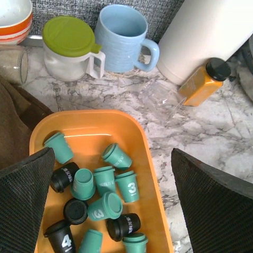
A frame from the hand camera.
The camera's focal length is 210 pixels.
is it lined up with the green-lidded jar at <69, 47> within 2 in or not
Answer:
No.
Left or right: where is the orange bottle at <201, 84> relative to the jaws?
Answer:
The orange bottle at <201, 84>? right.
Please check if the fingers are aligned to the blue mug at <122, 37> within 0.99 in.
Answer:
No.
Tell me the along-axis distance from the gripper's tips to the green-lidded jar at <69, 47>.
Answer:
Approximately 8.7 in.
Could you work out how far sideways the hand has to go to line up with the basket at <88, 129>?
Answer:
Roughly 1.5 in to the left for the basket at <88, 129>.
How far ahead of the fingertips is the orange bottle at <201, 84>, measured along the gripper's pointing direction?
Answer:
8.6 in from the fingertips.
